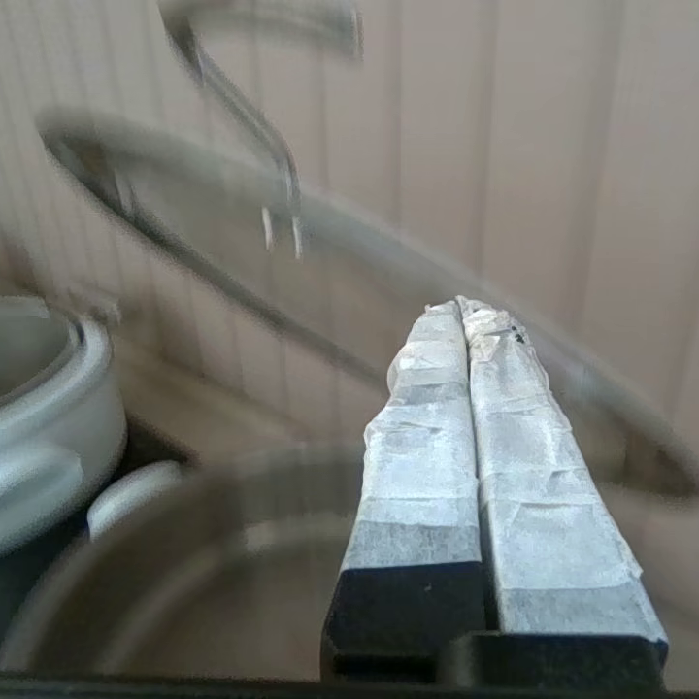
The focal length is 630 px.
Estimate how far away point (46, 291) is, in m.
0.93
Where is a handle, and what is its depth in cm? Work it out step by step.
Position in the image: (33, 477)
Edges: (15, 451), (29, 507)
Size in pixels = sqrt((29 - 15)**2 + (507 - 451)**2) = 58 px
Real size ~ 5.0 cm
Depth = focal length * real size / size in pixels = 630 * 5.0 / 58 = 54.3 cm
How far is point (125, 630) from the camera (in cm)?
42.3
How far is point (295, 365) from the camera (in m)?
0.63
